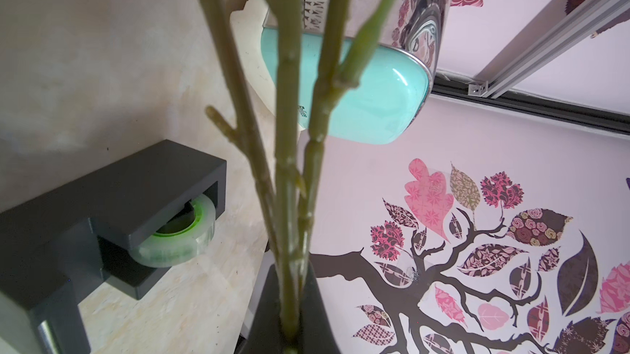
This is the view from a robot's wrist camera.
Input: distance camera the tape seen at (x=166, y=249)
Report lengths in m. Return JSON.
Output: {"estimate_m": 0.125}
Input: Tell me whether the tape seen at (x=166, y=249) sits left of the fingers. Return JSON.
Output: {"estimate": true}
